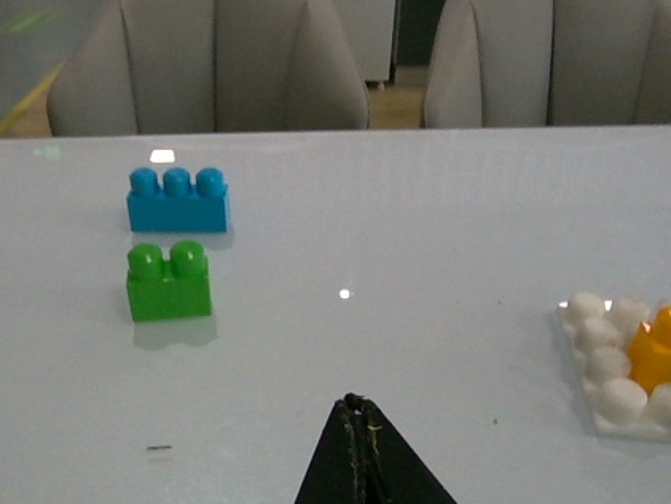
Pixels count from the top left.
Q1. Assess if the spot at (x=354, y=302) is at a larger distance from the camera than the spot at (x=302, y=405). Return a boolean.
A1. true

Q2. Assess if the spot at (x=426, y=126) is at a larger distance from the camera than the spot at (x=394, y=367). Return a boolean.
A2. true

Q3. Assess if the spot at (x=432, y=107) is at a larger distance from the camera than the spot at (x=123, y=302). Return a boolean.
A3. true

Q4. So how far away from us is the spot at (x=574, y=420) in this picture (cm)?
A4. Roughly 43.5 cm.

